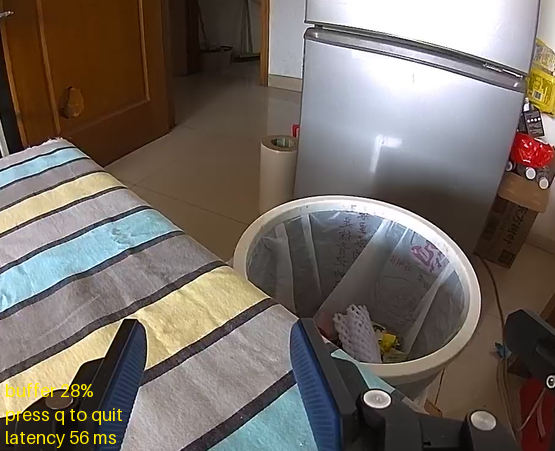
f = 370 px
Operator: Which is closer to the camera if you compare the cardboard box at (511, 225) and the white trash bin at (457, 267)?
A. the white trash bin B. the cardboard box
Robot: A.
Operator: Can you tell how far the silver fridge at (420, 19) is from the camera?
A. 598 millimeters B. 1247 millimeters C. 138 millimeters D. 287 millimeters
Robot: A.
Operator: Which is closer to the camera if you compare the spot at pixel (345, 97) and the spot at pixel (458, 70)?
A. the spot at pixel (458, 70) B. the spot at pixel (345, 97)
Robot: A.
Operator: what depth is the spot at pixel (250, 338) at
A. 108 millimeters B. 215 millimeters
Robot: B.
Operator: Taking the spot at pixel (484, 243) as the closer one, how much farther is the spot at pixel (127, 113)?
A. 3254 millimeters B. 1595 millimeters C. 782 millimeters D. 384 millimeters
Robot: D.
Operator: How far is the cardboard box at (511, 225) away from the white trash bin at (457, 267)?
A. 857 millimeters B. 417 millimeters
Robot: A.
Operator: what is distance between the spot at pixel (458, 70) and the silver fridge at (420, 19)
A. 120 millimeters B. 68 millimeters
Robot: A.
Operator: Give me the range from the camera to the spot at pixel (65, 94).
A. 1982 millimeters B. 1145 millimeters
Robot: B.
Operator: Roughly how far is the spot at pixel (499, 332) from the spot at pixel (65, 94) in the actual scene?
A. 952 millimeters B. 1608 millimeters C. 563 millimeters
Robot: B.
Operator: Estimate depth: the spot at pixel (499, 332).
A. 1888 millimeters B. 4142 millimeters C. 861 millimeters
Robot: C.
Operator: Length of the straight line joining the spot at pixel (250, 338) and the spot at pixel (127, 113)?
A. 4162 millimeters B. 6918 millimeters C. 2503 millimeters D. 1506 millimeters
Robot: D.
